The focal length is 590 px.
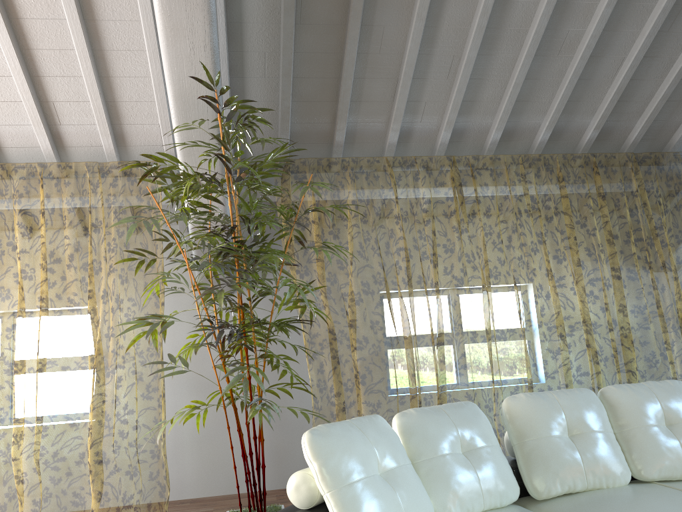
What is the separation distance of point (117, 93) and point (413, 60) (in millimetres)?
2048

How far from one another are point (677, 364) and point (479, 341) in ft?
9.41

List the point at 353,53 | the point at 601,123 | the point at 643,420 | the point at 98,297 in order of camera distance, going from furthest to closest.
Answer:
the point at 98,297, the point at 601,123, the point at 353,53, the point at 643,420

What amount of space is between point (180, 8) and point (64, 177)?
9.43 metres

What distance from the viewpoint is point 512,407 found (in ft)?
8.43

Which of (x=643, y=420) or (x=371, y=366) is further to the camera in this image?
(x=371, y=366)

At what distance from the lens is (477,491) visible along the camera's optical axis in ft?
7.45

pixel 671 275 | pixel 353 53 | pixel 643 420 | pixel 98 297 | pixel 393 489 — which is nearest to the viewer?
pixel 393 489

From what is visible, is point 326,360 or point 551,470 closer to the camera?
point 551,470

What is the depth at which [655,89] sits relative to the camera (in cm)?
468

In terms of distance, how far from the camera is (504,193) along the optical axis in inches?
397

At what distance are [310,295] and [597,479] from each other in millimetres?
8425

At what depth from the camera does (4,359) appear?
1121cm

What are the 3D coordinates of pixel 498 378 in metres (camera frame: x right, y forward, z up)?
(2.40, 9.02, -1.87)

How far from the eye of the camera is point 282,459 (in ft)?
16.3

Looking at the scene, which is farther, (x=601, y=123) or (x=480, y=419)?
(x=601, y=123)

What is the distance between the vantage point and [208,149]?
3799 mm

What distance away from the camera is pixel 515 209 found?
29.9 feet

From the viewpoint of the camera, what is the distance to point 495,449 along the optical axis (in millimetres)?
2440

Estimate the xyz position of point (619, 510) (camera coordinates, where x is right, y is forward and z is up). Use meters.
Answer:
(1.01, 2.14, -0.92)

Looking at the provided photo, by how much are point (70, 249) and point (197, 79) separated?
9538 millimetres

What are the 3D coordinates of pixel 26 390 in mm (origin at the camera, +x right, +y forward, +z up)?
(-5770, 10830, -2461)

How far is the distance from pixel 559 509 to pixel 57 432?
10.7m
